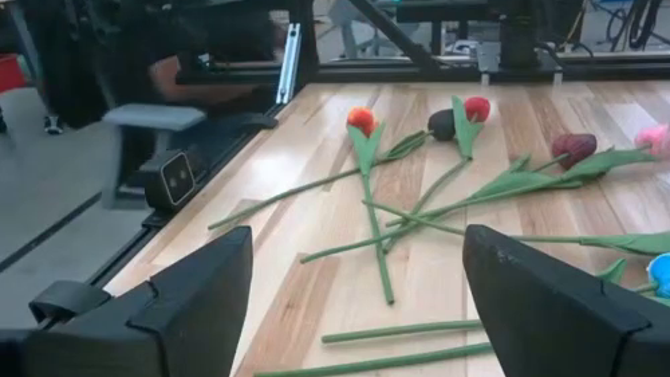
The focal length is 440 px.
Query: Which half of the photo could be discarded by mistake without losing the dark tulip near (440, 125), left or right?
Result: Left.
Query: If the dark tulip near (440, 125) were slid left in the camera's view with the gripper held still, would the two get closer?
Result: Yes.
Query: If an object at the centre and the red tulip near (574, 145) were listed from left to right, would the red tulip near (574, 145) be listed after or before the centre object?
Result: After.
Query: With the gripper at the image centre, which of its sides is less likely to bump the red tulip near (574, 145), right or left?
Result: Left.
